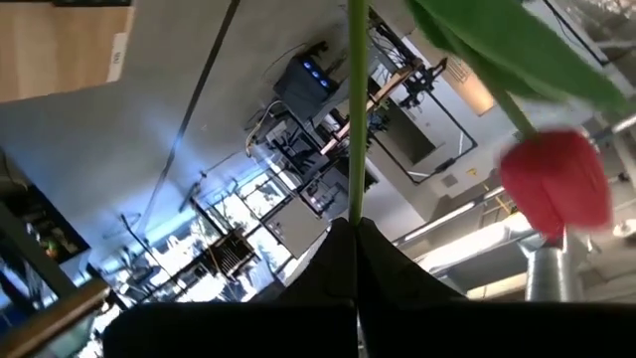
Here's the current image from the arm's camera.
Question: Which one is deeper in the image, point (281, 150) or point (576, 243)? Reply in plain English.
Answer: Point (281, 150) is farther.

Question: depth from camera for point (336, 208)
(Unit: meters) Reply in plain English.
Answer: It's roughly 4.05 meters from the lens.

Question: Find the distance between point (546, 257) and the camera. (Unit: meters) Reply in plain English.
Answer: Roughly 2.40 meters.

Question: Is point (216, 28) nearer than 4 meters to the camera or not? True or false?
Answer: True

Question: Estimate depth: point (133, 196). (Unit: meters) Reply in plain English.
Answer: Point (133, 196) sits about 2.82 meters away.

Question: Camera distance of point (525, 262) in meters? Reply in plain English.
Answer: The camera is 2.99 meters from point (525, 262).

